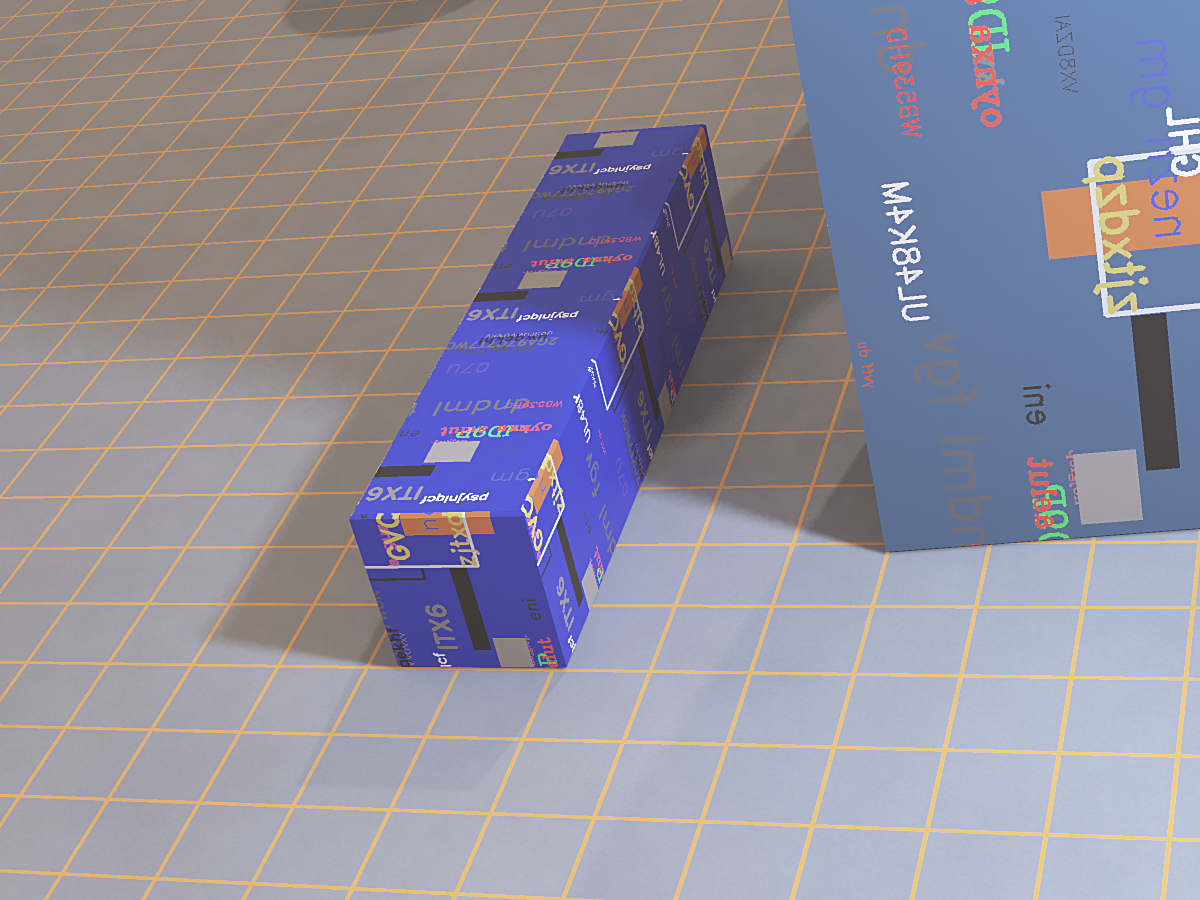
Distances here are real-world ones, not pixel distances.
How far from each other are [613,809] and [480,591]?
0.194ft

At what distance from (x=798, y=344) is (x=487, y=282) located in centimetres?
8.3

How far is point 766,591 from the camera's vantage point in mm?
493

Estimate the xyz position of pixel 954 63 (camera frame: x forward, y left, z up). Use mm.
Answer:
(426, -67, 73)

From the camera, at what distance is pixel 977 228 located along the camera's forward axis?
0.45m

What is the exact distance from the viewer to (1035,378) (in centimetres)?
46.3

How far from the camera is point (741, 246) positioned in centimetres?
62.4

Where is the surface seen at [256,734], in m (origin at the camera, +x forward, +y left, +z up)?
(0.490, 0.074, -0.061)

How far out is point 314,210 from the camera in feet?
2.30

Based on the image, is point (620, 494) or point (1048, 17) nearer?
point (1048, 17)

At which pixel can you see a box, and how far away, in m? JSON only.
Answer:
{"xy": [547, 406], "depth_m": 0.495}

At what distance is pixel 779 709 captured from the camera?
460 millimetres

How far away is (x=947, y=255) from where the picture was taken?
1.477 feet

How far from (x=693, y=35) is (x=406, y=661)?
0.32 metres

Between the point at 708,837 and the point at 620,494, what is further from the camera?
the point at 620,494

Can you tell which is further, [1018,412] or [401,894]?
[1018,412]

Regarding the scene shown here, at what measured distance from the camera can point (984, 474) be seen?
18.84 inches

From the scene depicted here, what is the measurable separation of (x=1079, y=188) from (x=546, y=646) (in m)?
0.15
